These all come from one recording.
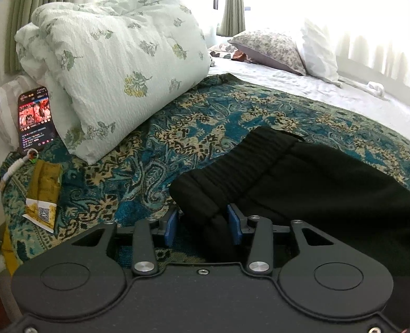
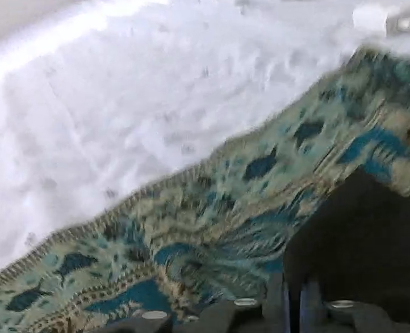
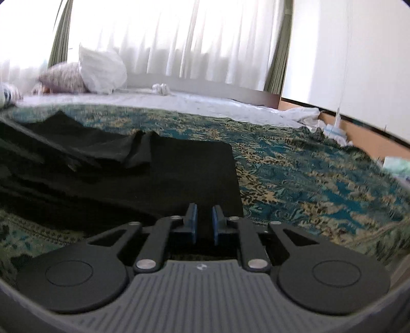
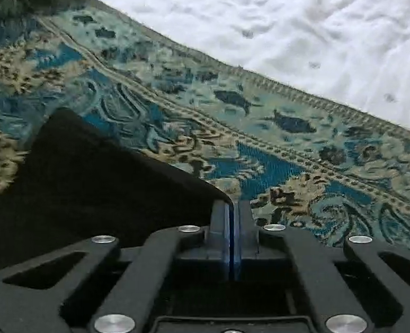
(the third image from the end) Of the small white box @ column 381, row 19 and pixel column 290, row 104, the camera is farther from the small white box @ column 381, row 19.
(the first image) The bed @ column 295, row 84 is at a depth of 60.4 cm.
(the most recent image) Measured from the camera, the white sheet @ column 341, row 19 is 44.6 cm away.
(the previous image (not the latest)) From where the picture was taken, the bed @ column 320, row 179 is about 29.8 cm away.
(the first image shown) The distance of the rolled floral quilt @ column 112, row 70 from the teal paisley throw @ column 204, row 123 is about 17.0 cm.
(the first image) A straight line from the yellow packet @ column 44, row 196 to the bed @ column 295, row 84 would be 74.3 cm long.
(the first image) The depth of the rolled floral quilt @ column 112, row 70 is 22.7 cm.
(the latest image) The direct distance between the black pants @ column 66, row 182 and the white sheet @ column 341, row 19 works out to 38.5 cm.
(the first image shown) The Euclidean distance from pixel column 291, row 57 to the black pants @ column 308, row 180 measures 90.1 cm.
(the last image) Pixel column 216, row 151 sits 27.3 cm from the camera.
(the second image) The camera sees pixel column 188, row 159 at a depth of 35.0 cm.
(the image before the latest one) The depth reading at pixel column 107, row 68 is 104.5 cm.
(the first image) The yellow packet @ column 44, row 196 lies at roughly 15.0 cm from the camera.
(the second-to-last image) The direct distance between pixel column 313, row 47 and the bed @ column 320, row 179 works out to 138.3 cm.
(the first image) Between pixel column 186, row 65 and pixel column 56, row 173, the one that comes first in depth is pixel column 56, row 173.
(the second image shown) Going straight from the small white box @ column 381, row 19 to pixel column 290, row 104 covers 17.6 cm.
